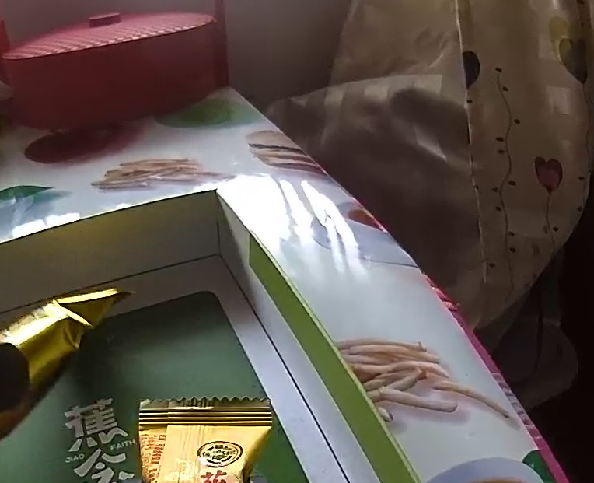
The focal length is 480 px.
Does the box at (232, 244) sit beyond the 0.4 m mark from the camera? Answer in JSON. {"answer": false}
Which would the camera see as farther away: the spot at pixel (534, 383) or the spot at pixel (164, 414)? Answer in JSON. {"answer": "spot at pixel (534, 383)"}
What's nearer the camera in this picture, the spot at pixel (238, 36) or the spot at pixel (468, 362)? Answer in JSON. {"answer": "spot at pixel (468, 362)"}
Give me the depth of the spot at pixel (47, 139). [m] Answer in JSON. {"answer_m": 0.365}
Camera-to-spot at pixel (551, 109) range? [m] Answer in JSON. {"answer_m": 0.496}
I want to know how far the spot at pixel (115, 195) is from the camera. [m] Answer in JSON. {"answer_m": 0.275}
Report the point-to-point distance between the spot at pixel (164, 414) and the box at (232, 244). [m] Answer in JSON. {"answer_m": 0.088}
